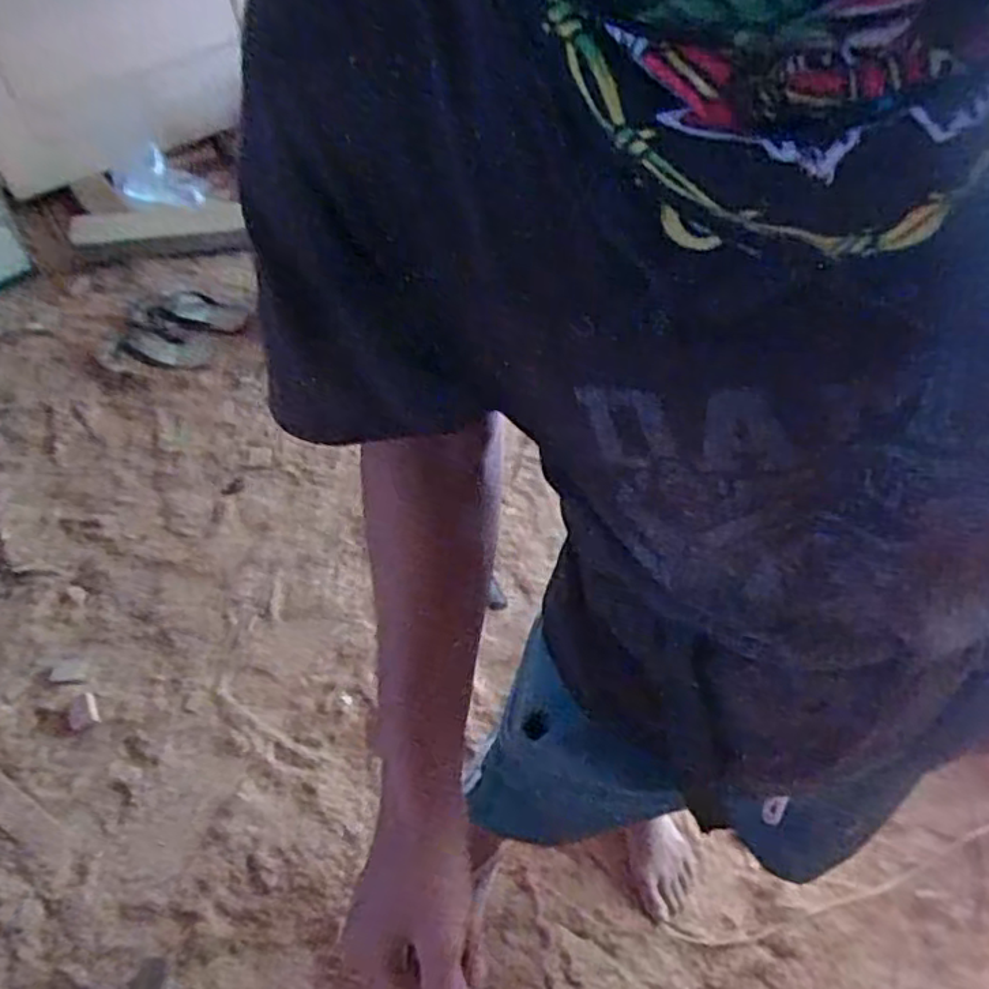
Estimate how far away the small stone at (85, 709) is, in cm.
130.4
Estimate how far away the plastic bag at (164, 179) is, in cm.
164.3
